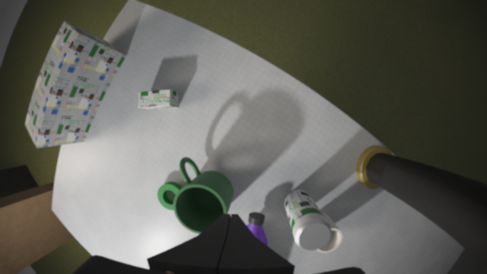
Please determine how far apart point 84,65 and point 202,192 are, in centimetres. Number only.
35.0
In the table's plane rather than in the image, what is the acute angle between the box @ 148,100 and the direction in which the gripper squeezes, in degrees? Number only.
1
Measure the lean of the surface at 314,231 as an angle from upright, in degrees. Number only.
90
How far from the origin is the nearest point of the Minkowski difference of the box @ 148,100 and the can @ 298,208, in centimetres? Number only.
27.2
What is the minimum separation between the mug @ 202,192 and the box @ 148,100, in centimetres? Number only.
9.5
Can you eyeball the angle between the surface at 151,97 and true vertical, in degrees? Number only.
90
